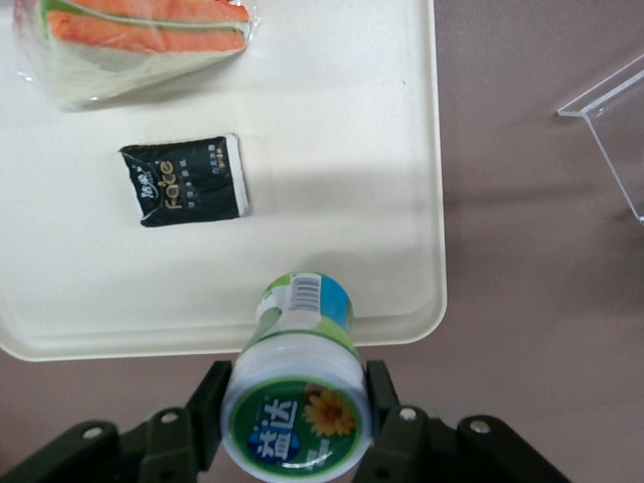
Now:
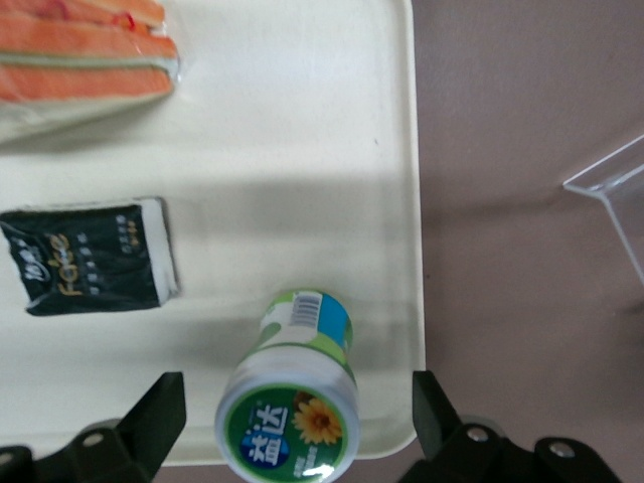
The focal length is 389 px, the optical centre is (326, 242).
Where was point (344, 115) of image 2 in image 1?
[379, 62]
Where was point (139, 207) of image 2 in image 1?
[224, 138]
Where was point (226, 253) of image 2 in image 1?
[287, 178]
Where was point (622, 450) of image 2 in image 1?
[610, 338]
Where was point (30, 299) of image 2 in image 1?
[143, 213]
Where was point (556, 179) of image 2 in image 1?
[552, 107]
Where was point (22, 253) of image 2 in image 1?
[139, 176]
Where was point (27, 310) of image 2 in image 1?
[141, 222]
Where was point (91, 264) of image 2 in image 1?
[188, 183]
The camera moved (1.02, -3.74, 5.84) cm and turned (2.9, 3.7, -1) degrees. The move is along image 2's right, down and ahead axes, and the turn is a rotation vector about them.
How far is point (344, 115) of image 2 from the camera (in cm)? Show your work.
Same point in image 1: (379, 62)
Lens distortion: small
Without the rotation = (379, 62) rotated by (-2.9, -3.7, 1) degrees = (356, 87)
Shift in y = 87 - 115 = -28 px
Pixels from centre = 87 - 242 = -155 px
Depth = (focal length · move down - pixels from centre · move ahead) / shift = (389 · (-3.74) - (-155) · 5.84) / (-28) = (-1454.86 - (-905.2)) / (-28) = -549.66 / (-28) = 19.6 cm
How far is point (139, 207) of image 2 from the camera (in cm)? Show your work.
Same point in image 1: (224, 138)
Lens distortion: small
Without the rotation = (224, 138) rotated by (-2.9, -3.7, 1) degrees = (200, 155)
Shift in x = 200 - 139 = 61 px
Pixels from centre = 200 - 326 = -126 px
Depth = (focal length · move right - pixels from centre · move ahead) / shift = (389 · 1.02 - (-126) · 5.84) / 61 = (396.78 - (-735.84)) / 61 = 1132.62 / 61 = 18.6 cm
